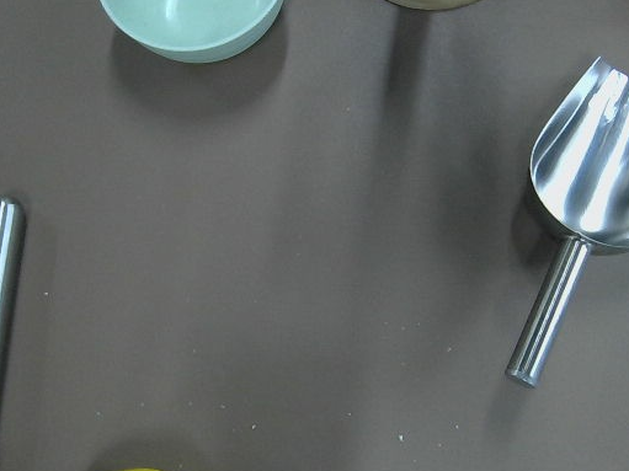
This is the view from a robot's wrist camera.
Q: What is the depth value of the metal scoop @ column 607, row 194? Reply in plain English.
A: I'd say 14.3 inches.
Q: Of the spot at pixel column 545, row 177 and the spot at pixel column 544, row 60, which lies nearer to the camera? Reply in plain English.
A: The spot at pixel column 545, row 177 is closer.
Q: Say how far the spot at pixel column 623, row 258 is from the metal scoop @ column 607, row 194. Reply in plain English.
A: Roughly 1.9 inches in a straight line.
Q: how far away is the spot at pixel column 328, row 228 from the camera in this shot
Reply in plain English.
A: The camera is 15.8 inches from the spot at pixel column 328, row 228.
